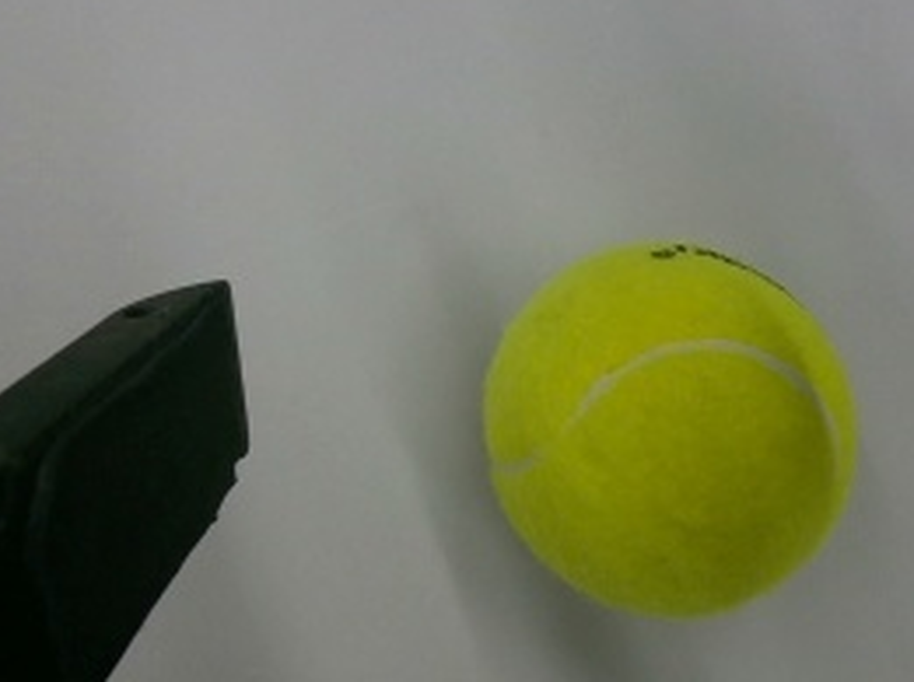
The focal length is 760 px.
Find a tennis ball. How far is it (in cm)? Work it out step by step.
Location: (674, 407)
Opposite edges: (534, 298), (799, 562)
Size in the image = sqrt((799 - 534)**2 + (562 - 298)**2) = 374 px
Real size ~ 6.1 cm
Depth = focal length * real size / size in the image = 760 * 6.1 / 374 = 12.4 cm
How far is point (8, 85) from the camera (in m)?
0.17
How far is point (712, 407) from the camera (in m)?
0.12
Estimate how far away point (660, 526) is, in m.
0.12
